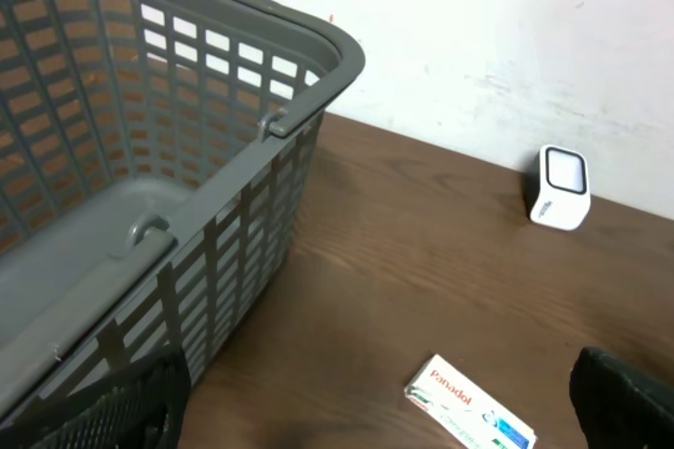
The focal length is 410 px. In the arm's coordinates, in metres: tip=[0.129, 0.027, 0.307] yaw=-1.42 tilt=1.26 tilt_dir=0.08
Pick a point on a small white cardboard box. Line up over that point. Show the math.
Small white cardboard box: pixel (481, 423)
Where the gripper would land: below the image
Error right in the image ~ 0.175 m
Error up in the image ~ 0.101 m
Image right, in the arm's axes = (cos(yaw), sin(yaw)) = (cos(-1.42), sin(-1.42)) = (0.150, -0.989)
Image up, in the arm's axes = (-sin(yaw), cos(yaw)) = (0.989, 0.150)
Move = error right * image right + error up * image up = 0.175 * (0.150, -0.989) + 0.101 * (0.989, 0.150) = (0.126, -0.158) m
New position = tip + move = (0.129, 0.027) + (0.126, -0.158) = (0.255, -0.131) m
Distance to move = sqrt(0.126**2 + (-0.158)**2) = 0.202 m
Lined up before the move (within 0.02 m)? 0.202 >= 0.02, so no
